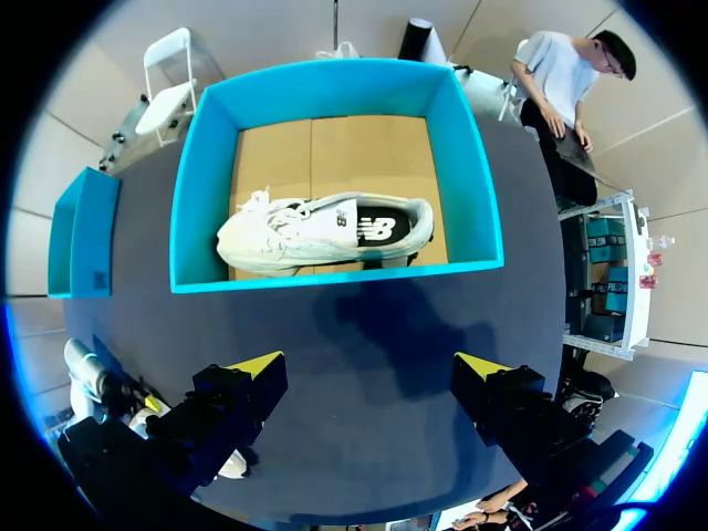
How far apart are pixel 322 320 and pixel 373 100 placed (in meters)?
0.369

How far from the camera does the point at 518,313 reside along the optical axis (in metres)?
0.375

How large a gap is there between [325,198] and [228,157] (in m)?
0.232

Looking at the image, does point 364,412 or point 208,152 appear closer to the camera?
point 208,152

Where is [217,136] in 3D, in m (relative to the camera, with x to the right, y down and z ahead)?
(-0.239, -0.212, 0.261)

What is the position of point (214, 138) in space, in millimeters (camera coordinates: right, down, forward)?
(-238, -203, 253)

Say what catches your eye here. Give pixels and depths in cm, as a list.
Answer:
- teal shoebox [333, 83]: 26.2 cm

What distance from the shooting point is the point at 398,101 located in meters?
0.316

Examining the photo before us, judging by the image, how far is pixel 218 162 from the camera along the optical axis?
11.01 inches

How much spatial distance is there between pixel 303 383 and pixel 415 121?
500 millimetres

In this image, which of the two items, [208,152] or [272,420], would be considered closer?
[208,152]

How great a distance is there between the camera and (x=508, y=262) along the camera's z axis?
1.234 feet

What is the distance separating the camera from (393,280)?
1.163 ft

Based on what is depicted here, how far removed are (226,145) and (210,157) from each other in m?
0.060

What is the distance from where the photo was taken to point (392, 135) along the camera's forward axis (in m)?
0.358

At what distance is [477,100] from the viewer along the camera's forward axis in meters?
1.250

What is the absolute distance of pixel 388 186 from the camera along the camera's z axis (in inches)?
13.98

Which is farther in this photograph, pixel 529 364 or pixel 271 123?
pixel 529 364
